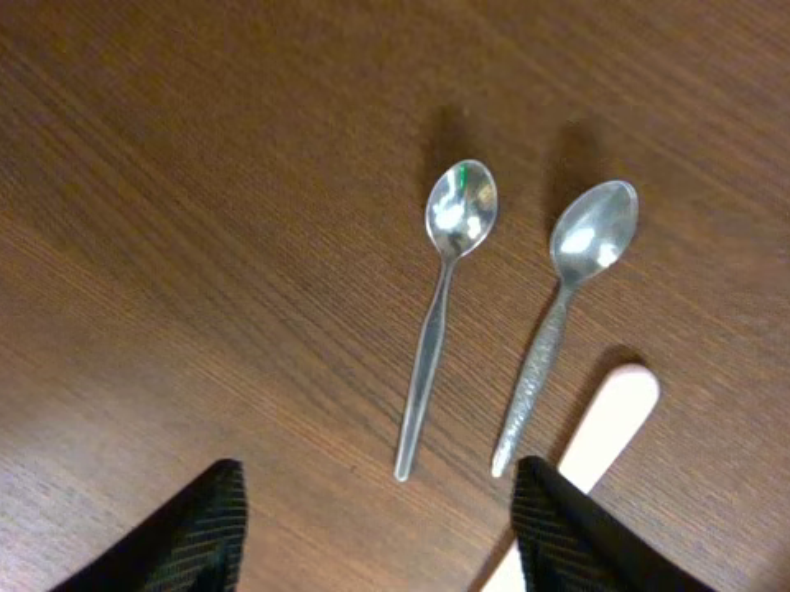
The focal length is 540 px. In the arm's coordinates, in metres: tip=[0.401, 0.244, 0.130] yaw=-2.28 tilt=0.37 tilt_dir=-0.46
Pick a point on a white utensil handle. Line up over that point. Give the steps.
White utensil handle: at (629, 393)
Going straight down, the gripper lands at: (412, 345)
Gap right in the image ≈ 0.090 m
Gap up in the image ≈ -0.018 m
Image right, in the arm's axes = (cos(yaw), sin(yaw)) = (cos(-2.28), sin(-2.28)) = (-0.651, -0.759)
Image up, in the arm's axes = (-sin(yaw), cos(yaw)) = (0.759, -0.651)
Move = gap right · image right + gap up · image up = 0.090 · (-0.651, -0.759) + (-0.018) · (0.759, -0.651) = (-0.072, -0.057) m
Goal = tip + move = (0.401, 0.244) + (-0.072, -0.057) = (0.329, 0.187) m
Distance to move = √((-0.072)² + (-0.057)²) = 0.092 m
Lined up to begin with (within 0.02 m)? 0.092 ≥ 0.02, so no
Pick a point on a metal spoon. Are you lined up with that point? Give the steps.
Metal spoon: at (591, 235)
Going straight down, the gripper lands at: (412, 345)
Gap right in the image ≈ 0.069 m
Gap up in the image ≈ 0.047 m
Image right, in the arm's axes = (cos(yaw), sin(yaw)) = (cos(-2.28), sin(-2.28)) = (-0.651, -0.759)
Image up, in the arm's axes = (-sin(yaw), cos(yaw)) = (0.759, -0.651)
Move = gap right · image right + gap up · image up = 0.069 · (-0.651, -0.759) + 0.047 · (0.759, -0.651) = (-0.009, -0.083) m
Goal = tip + move = (0.401, 0.244) + (-0.009, -0.083) = (0.392, 0.161) m
Distance to move = √((-0.009)² + (-0.083)²) = 0.083 m
Lined up (within 0.02 m)? 0.083 ≥ 0.02, so no
